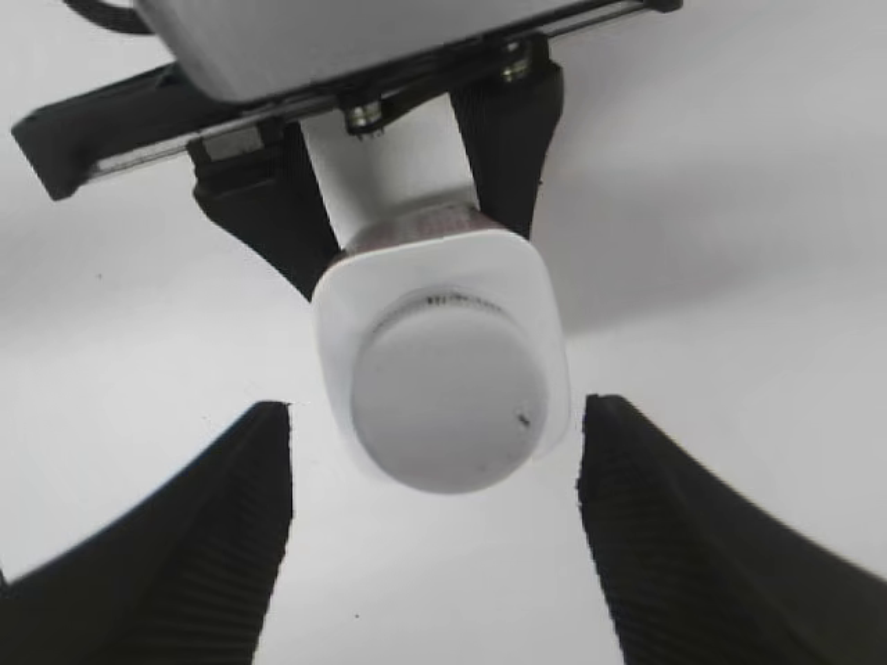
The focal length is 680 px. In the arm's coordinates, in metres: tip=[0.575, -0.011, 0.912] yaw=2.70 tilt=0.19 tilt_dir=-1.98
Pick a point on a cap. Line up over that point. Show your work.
Cap: at (444, 395)
Spot straight below the gripper: (439, 427)
Gap right in the image: about 0.001 m
Gap up in the image: about 0.006 m
Image right, in the arm's axes = (cos(yaw), sin(yaw)) = (cos(2.70), sin(2.70)) = (-0.904, 0.427)
Image up, in the arm's axes = (-sin(yaw), cos(yaw)) = (-0.427, -0.904)
Move = gap right * image right + gap up * image up = 0.001 * (-0.904, 0.427) + 0.006 * (-0.427, -0.904) = (-0.003, -0.005) m
Target = tip + move = (0.575, -0.011) + (-0.003, -0.005) = (0.572, -0.016) m
Distance to move = sqrt((-0.003)^2 + (-0.005)^2) = 0.006 m
Already lined up (within 0.02 m)? 0.006 < 0.02, so yes
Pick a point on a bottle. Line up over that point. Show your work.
Bottle: at (534, 297)
Spot straight below the gripper: (439, 427)
Gap right in the image: about 0.022 m
Gap up in the image: about 0.019 m
Image right, in the arm's axes = (cos(yaw), sin(yaw)) = (cos(2.70), sin(2.70)) = (-0.904, 0.427)
Image up, in the arm's axes = (-sin(yaw), cos(yaw)) = (-0.427, -0.904)
Move = gap right * image right + gap up * image up = 0.022 * (-0.904, 0.427) + 0.019 * (-0.427, -0.904) = (-0.028, -0.008) m
Target = tip + move = (0.575, -0.011) + (-0.028, -0.008) = (0.547, -0.019) m
Distance to move = sqrt((-0.028)^2 + (-0.008)^2) = 0.029 m
Already lined up (within 0.02 m)? 0.029 >= 0.02, so no
